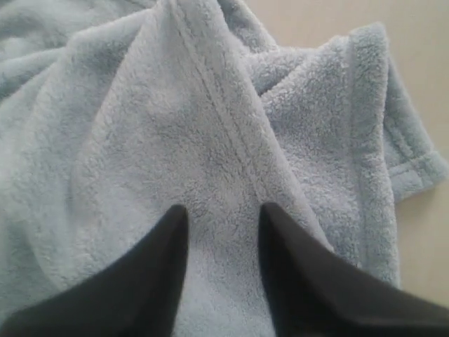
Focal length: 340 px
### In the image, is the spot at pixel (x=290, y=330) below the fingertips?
yep

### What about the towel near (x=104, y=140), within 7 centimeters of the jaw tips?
nope

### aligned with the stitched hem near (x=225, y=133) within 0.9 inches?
yep

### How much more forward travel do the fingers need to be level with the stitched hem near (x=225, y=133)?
around 9.5 centimeters

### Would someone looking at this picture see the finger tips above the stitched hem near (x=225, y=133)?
nope

